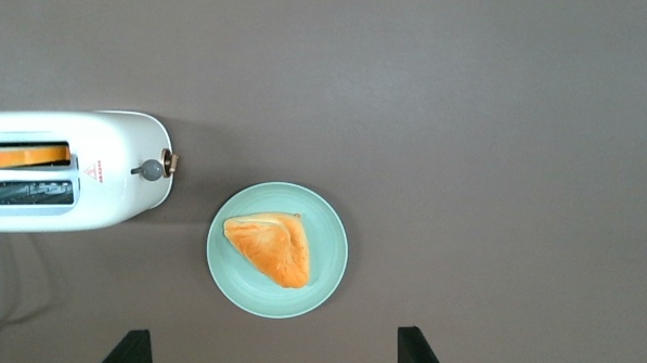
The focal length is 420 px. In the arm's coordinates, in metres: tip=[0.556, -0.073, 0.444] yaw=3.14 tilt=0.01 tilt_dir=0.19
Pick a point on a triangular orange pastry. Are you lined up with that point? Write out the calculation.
Triangular orange pastry: at (270, 248)
Spot straight below the gripper: (301, 178)
Gap right in the image ≈ -0.044 m
Gap up in the image ≈ -0.088 m
Image right, in the arm's axes = (cos(yaw), sin(yaw)) = (cos(3.14), sin(3.14)) = (-1.000, 0.002)
Image up, in the arm's axes = (-sin(yaw), cos(yaw)) = (-0.002, -1.000)
Move = gap right × image right + gap up × image up = -0.044 × (-1.000, 0.002) + (-0.088) × (-0.002, -1.000) = (0.044, 0.088) m
New position = tip + move = (0.556, -0.073) + (0.044, 0.088) = (0.600, 0.015) m
Distance to move = √(0.044² + 0.088²) = 0.098 m
Lined up (within 0.02 m)? 0.098 ≥ 0.02, so no
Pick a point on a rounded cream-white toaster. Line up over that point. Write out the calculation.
Rounded cream-white toaster: at (116, 197)
Spot straight below the gripper: (301, 178)
Gap right in the image ≈ -0.194 m
Gap up in the image ≈ 0.004 m
Image right, in the arm's axes = (cos(yaw), sin(yaw)) = (cos(3.14), sin(3.14)) = (-1.000, 0.002)
Image up, in the arm's axes = (-sin(yaw), cos(yaw)) = (-0.002, -1.000)
Move = gap right × image right + gap up × image up = -0.194 × (-1.000, 0.002) + 0.004 × (-0.002, -1.000) = (0.194, -0.004) m
New position = tip + move = (0.556, -0.073) + (0.194, -0.004) = (0.750, -0.077) m
Distance to move = √(0.194² + (-0.004)²) = 0.194 m
Lined up already (within 0.02 m)? 0.194 ≥ 0.02, so no
